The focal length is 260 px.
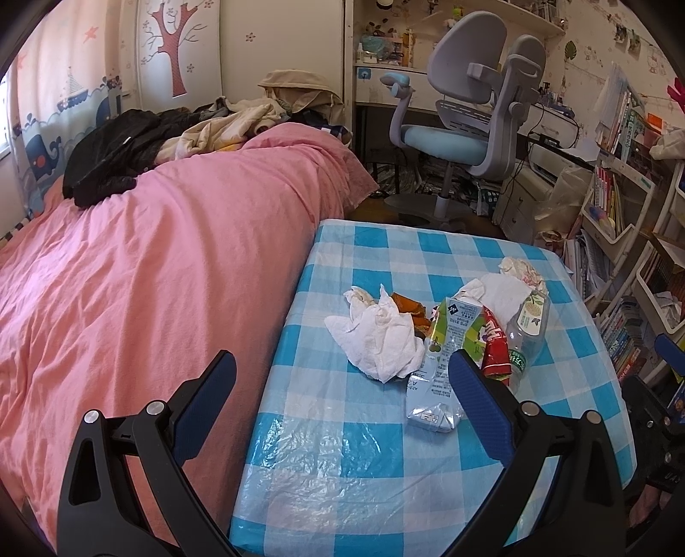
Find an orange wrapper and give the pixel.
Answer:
[406,306]

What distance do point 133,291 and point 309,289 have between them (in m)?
0.229

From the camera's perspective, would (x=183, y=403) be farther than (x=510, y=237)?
No

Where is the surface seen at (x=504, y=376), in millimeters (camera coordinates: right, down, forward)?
(153, 92, 201)

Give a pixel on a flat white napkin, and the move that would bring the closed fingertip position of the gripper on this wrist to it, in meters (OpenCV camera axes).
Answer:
[501, 293], offset (0.198, -0.017, 0.153)

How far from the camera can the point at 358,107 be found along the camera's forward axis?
1.100 m

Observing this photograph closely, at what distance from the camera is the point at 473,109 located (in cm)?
57.4

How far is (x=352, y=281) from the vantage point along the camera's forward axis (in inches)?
14.15

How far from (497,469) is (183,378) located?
12.11 inches

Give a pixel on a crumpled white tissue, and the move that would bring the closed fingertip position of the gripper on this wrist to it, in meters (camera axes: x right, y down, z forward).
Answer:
(376,334), offset (0.035, 0.019, 0.121)

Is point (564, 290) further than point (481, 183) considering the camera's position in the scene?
No

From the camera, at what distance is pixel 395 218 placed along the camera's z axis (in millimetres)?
1218

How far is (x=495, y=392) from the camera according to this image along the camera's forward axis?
0.241 ft

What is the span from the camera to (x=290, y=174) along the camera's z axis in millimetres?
512

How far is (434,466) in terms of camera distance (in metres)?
0.182

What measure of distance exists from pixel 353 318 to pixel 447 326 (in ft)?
0.361

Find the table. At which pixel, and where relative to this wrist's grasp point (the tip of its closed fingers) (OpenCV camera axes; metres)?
[363, 471], offset (0.020, 0.131, 0.052)

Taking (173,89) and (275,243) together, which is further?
(173,89)

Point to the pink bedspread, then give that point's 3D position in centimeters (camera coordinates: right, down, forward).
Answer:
(150,265), at (-25.6, -1.8, 28.7)

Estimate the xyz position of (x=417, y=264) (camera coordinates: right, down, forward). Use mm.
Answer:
(116, -22, 391)

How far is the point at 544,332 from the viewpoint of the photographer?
23.3 centimetres

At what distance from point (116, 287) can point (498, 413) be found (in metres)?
0.426
